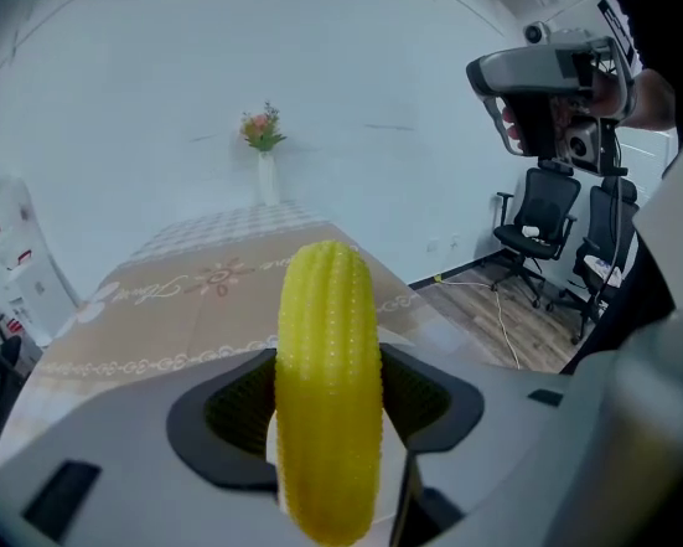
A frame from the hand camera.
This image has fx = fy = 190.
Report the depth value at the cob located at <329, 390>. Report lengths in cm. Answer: 7.1 centimetres
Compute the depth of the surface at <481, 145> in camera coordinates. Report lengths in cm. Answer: 91.1 centimetres
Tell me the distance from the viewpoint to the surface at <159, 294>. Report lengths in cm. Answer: 23.3 centimetres
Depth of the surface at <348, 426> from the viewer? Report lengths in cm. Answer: 6.7 centimetres
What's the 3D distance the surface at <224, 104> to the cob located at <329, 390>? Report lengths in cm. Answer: 87.2 centimetres
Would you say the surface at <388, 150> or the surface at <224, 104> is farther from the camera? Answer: the surface at <388, 150>
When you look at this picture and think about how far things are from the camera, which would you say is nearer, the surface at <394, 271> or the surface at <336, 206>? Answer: the surface at <336, 206>
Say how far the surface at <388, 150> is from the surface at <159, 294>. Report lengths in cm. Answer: 96.6 centimetres
